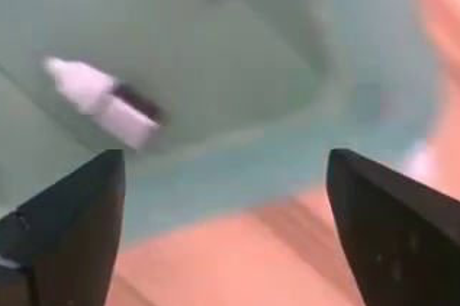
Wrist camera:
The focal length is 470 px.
* **longest side of the white cap seen at (100,103):** 5.5 cm.
* **the white cap seen at (100,103) width estimate:** 2.0 cm.
